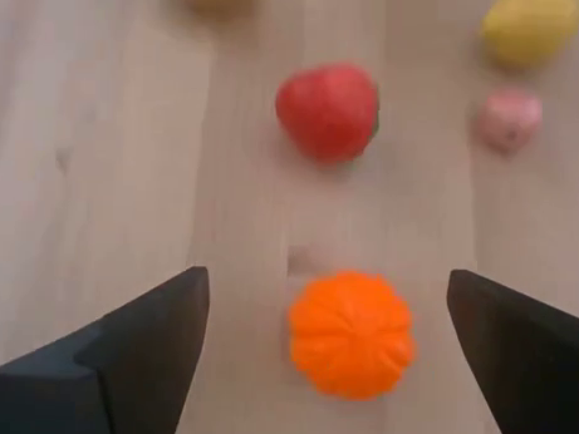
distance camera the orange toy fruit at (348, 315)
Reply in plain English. From where the picture was taken, the orange toy fruit at (348, 315) is about 6.2 inches away.
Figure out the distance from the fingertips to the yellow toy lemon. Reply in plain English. The yellow toy lemon is located 7.4 inches from the end effector's fingertips.
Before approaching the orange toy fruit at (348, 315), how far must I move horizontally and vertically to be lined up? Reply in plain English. The sideways and vertical offset from the gripper's axis to the orange toy fruit at (348, 315) is 0.4 inches right and 1.3 inches down.
